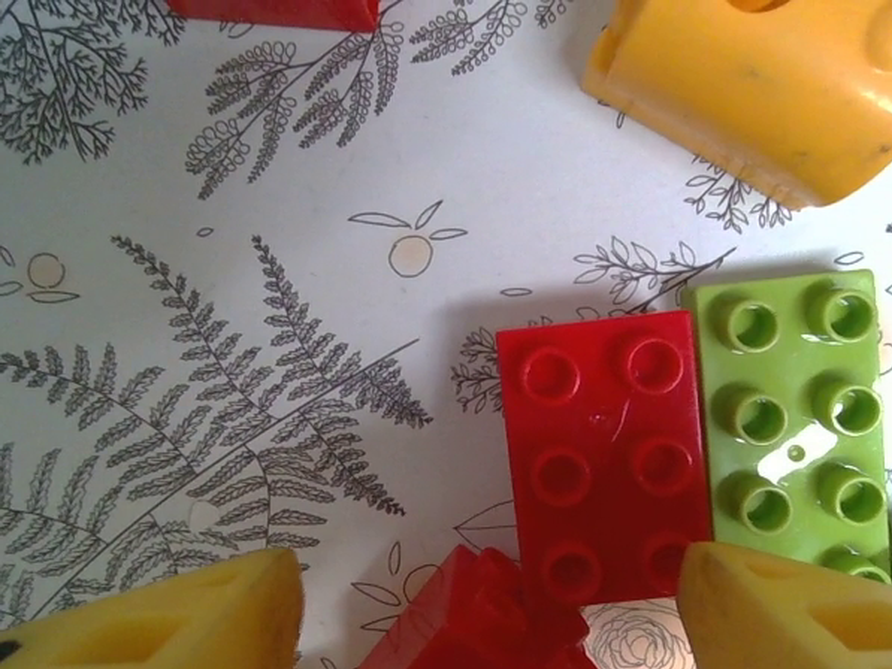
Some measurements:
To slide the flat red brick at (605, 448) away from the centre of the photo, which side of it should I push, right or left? left
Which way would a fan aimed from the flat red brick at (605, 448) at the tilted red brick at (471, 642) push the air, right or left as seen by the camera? left
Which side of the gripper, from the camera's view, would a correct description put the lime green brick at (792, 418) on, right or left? right
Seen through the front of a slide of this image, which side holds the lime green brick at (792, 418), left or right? right
